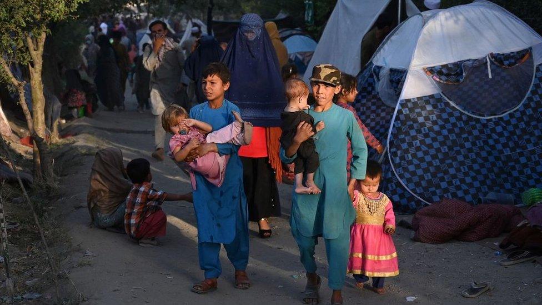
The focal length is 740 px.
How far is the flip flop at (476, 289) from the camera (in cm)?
498.8
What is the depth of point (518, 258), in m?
5.58
